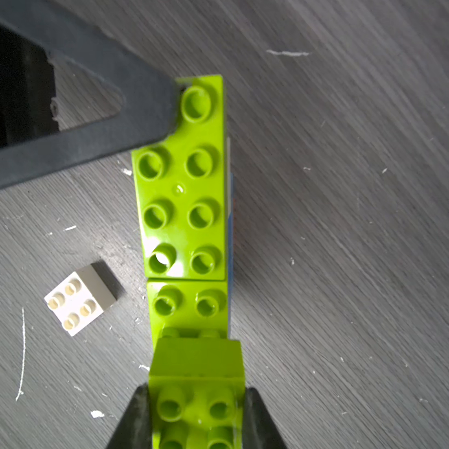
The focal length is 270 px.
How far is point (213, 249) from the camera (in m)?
0.093
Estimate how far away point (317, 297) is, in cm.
17.3
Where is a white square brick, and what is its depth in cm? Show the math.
Pixel: (77, 301)
Endpoints: (63, 280), (94, 318)
Apparent size = sqrt((94 - 63)^2 + (318 - 280)^2) = 49 px
Actual size: about 3.1 cm
Depth = focal length * actual size / apparent size = 270 * 3.1 / 49 = 17.1 cm
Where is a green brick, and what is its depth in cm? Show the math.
Pixel: (180, 169)
Endpoints: (135, 182), (228, 177)
Apparent size = sqrt((228 - 135)^2 + (182 - 177)^2) = 93 px
Actual size: about 3.0 cm
Depth = focal length * actual size / apparent size = 270 * 3.0 / 93 = 8.7 cm
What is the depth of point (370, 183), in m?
0.158
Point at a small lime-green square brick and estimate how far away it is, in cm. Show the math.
Pixel: (197, 371)
Endpoints: (150, 396), (243, 400)
Apparent size = sqrt((243 - 150)^2 + (400 - 396)^2) = 93 px
Actual size: about 2.9 cm
Depth = focal length * actual size / apparent size = 270 * 2.9 / 93 = 8.4 cm
